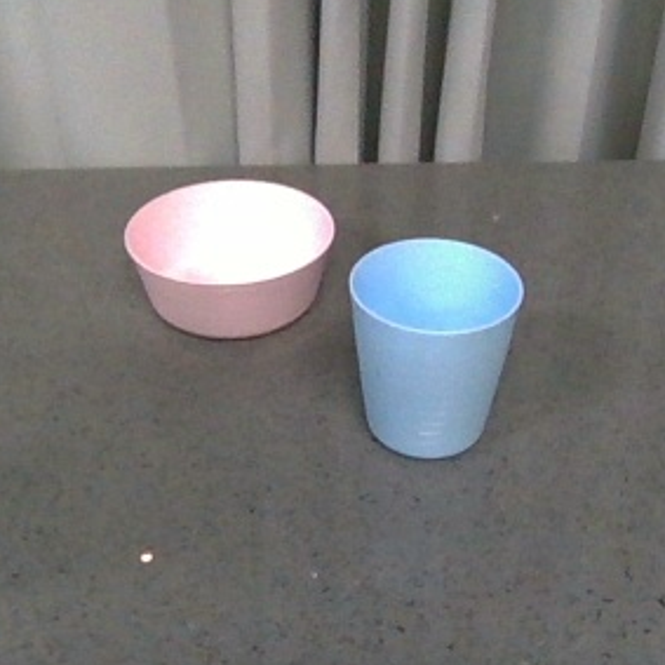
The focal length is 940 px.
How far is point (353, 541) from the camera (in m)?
0.394
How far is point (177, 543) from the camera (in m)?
0.394
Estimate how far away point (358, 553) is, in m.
0.387
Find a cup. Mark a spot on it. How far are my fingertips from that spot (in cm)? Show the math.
Where the fingertips would meet: at (367, 521), depth ≈ 10.0 cm
Cup: at (438, 301), depth ≈ 45.5 cm
Ahead = object depth − fingertip depth = 45.5 − 10.0 = 35.5 cm
Right of the fingertips ≈ 6.2 cm
Down from the fingertips ≈ -2.7 cm
Distance = √(ahead² + right² + down²) = √(35.5² + 6.2² + (-2.7)²) = 36.1 cm
